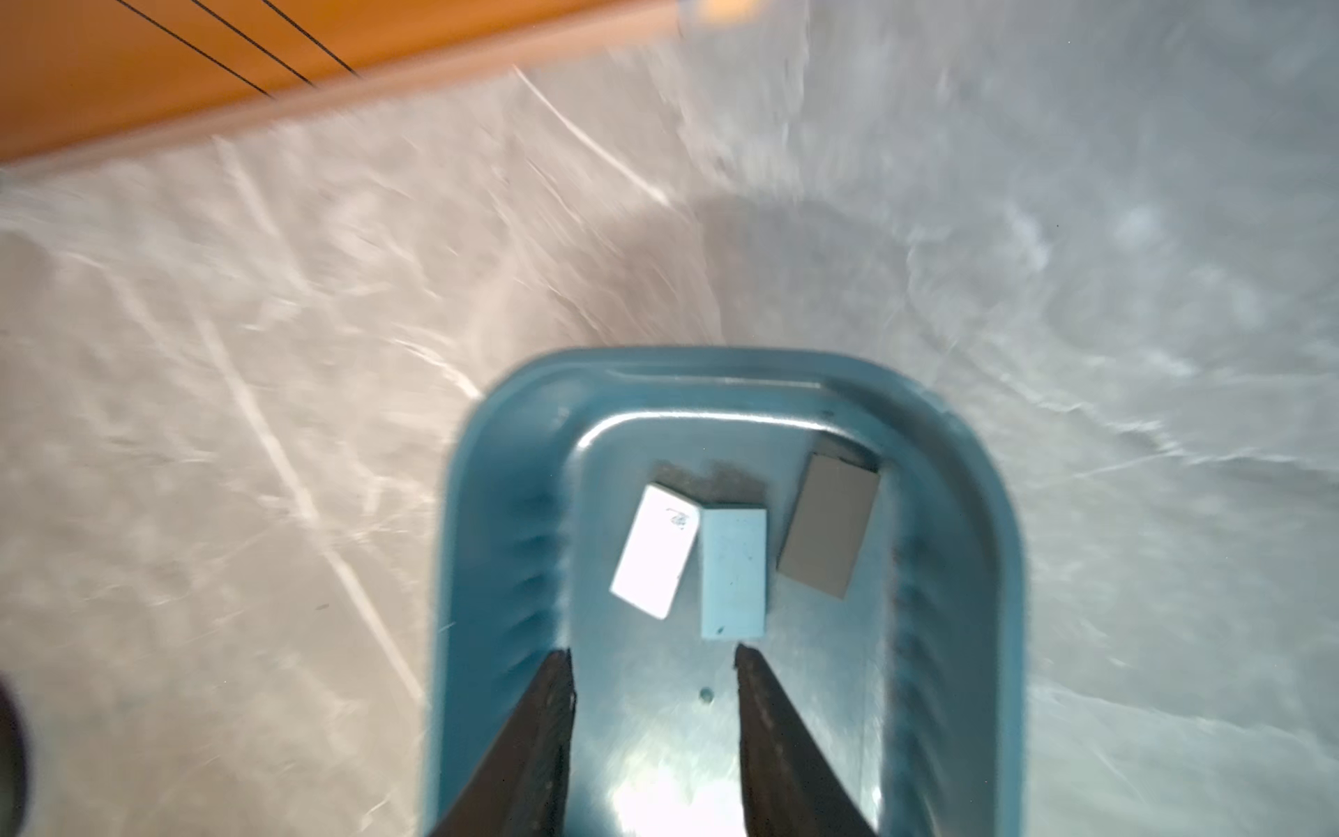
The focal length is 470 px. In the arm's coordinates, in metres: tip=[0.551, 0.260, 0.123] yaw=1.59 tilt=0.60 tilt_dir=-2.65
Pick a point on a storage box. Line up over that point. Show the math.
Storage box: at (500, 550)
Going straight down, the gripper lands at: (724, 569)
Gap right in the image ≈ -0.080 m
Gap up in the image ≈ 0.006 m
Image right, in the arm's axes = (cos(yaw), sin(yaw)) = (cos(1.59), sin(1.59)) = (-0.019, 1.000)
Image up, in the arm's axes = (-sin(yaw), cos(yaw)) = (-1.000, -0.019)
Move = gap right · image right + gap up · image up = -0.080 · (-0.019, 1.000) + 0.006 · (-1.000, -0.019) = (-0.004, -0.080) m
Goal = tip + move = (0.551, 0.260) + (-0.004, -0.080) = (0.547, 0.180) m
Distance to move = √((-0.004)² + (-0.080)²) = 0.080 m
Lined up before moving (within 0.02 m)? 0.080 ≥ 0.02, so no
